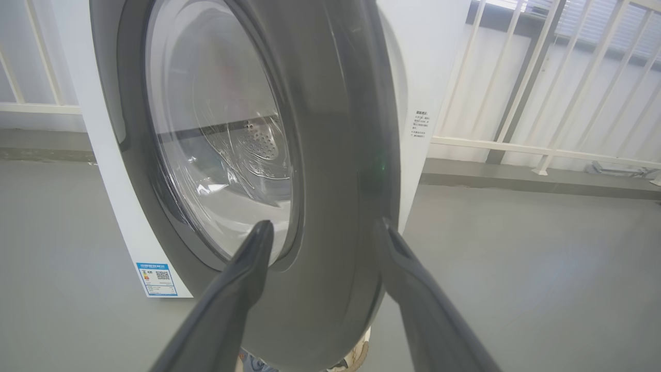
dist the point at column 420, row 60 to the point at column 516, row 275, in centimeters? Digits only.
78.8

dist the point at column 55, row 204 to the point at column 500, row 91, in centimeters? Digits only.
195.3

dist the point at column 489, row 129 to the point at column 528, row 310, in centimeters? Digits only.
99.3

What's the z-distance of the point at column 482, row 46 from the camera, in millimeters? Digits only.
1152

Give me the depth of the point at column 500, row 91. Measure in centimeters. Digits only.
126.4

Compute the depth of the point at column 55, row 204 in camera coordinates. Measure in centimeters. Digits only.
85.0

